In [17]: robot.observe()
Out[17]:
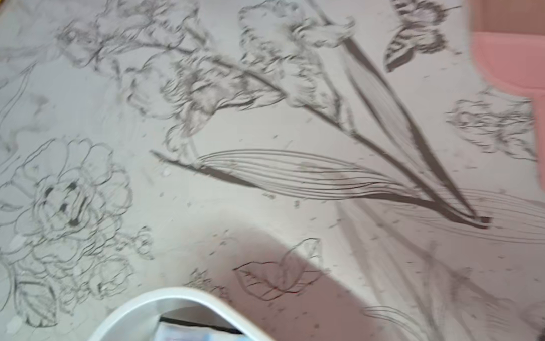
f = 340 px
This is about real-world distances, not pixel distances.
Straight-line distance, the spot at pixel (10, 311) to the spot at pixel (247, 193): 0.187 m.
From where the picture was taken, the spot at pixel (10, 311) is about 0.278 m away.
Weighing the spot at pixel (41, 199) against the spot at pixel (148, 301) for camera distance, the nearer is the spot at pixel (148, 301).
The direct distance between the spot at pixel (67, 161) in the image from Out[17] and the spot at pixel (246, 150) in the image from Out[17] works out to 0.149 m.
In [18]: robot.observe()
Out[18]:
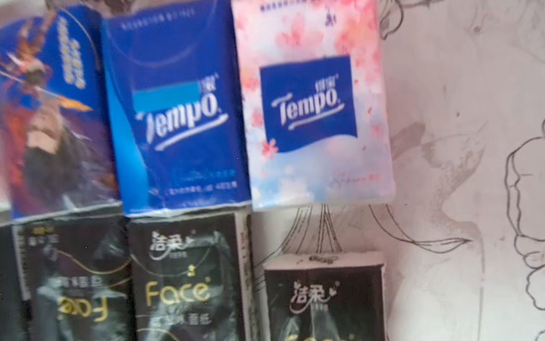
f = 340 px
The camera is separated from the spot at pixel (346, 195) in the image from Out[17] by 0.260 m.
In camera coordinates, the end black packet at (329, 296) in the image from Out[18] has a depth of 0.122 m.
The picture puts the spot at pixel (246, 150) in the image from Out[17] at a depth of 0.287 m.
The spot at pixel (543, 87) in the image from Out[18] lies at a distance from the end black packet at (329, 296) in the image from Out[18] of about 0.114 m.
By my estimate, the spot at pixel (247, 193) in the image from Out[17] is 0.275 m from the camera.
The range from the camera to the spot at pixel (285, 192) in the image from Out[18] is 0.122 m.
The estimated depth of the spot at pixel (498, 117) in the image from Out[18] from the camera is 0.125 m.
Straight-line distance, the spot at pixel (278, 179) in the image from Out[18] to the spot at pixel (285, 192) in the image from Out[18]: 0.005 m.
